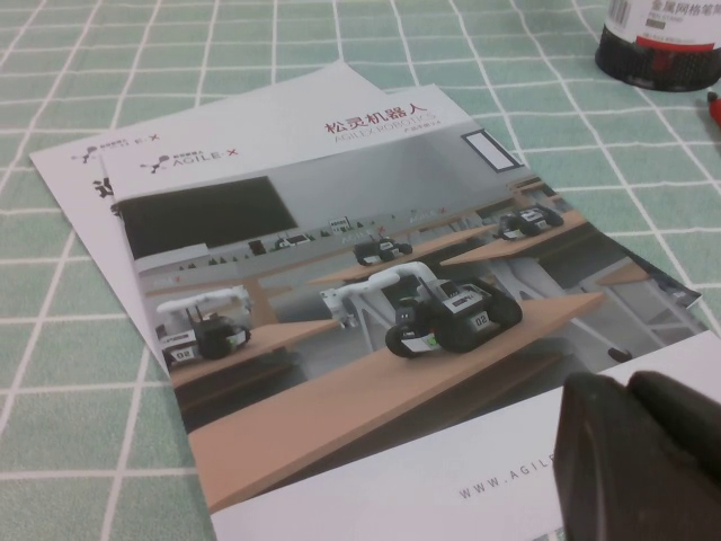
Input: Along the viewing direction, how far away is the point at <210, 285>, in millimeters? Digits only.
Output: 325
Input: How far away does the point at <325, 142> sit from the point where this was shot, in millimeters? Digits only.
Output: 426
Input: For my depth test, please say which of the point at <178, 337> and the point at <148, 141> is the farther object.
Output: point at <148, 141>
